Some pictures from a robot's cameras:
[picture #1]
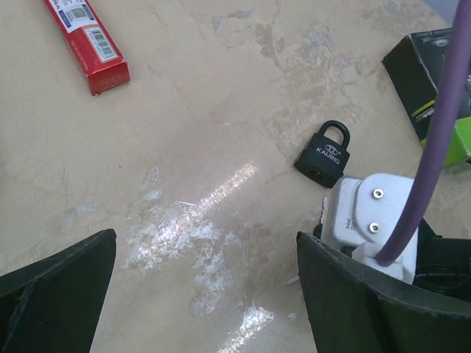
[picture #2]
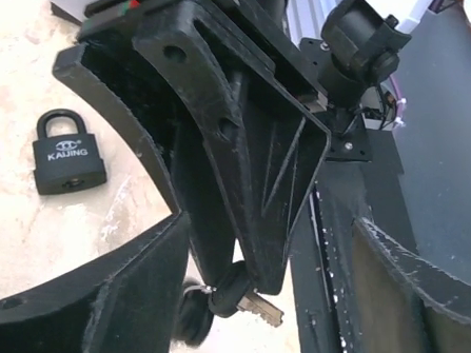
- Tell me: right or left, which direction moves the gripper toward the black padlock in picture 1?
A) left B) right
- B
